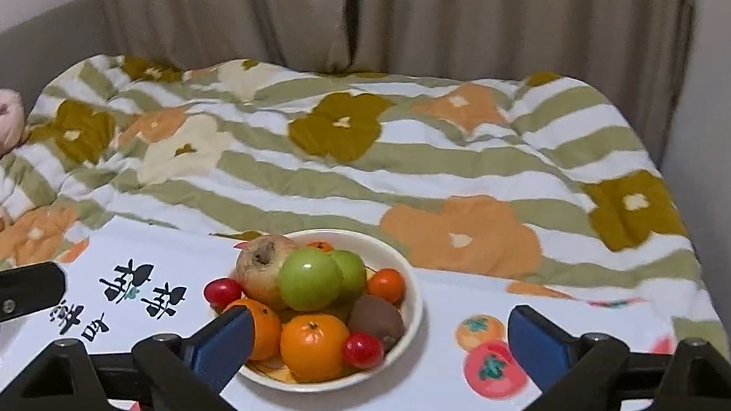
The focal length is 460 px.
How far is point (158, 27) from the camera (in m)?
1.525
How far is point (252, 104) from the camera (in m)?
1.283
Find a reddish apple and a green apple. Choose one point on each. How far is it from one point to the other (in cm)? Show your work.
Reddish apple: pixel (362, 350), depth ≈ 34.6 cm
Green apple: pixel (311, 279), depth ≈ 36.8 cm
Offset in the image plane ≈ 6.9 cm
Depth offset = 36.8 - 34.6 = 2.2 cm
Distance = sqrt(offset in the image plane^2 + depth offset^2) = sqrt(6.9^2 + 2.2^2) = 7.2 cm
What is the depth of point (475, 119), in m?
1.133
